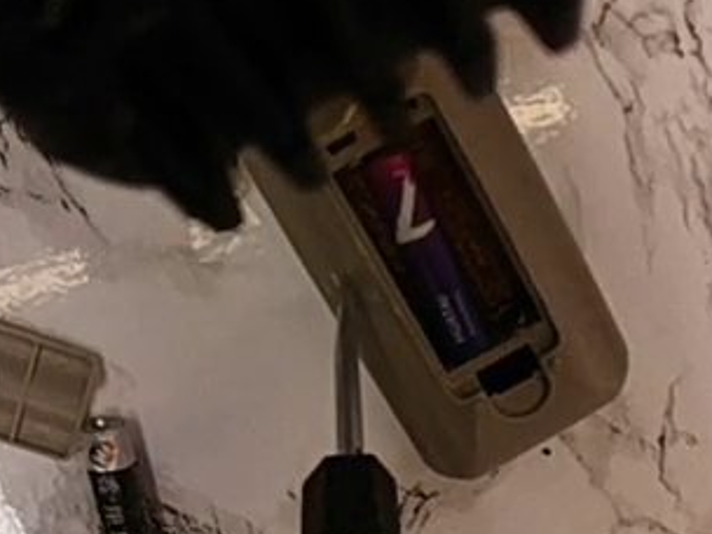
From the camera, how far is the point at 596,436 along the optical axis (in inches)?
7.50

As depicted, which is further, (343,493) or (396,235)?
(396,235)

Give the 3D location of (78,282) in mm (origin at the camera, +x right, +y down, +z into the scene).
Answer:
(-56, 4, 157)

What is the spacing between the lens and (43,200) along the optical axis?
15.4cm

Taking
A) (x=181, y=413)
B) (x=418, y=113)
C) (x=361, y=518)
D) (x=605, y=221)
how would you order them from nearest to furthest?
(x=361, y=518), (x=418, y=113), (x=181, y=413), (x=605, y=221)

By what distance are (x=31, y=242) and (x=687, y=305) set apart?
0.16m

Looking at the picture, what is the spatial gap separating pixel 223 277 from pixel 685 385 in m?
0.12

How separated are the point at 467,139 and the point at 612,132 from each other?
0.06 metres

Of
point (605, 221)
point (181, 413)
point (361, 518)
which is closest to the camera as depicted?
point (361, 518)

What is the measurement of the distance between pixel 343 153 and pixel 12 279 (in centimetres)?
7.2

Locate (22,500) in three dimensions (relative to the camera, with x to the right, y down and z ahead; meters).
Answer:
(-0.070, 0.050, 0.157)

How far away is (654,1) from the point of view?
188mm

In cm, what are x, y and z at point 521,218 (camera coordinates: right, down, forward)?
(3.1, -0.9, 15.1)

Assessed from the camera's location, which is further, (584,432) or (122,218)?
(584,432)

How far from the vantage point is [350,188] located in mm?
147

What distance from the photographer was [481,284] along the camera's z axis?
15.4 cm

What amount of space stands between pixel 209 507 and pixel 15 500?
0.137 feet

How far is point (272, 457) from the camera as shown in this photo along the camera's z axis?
17.0 cm

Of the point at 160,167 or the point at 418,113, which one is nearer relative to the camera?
the point at 160,167

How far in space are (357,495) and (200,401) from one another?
2.75 inches

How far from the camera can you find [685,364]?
0.20 m

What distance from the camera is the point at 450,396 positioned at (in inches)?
6.20

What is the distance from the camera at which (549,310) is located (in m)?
0.15
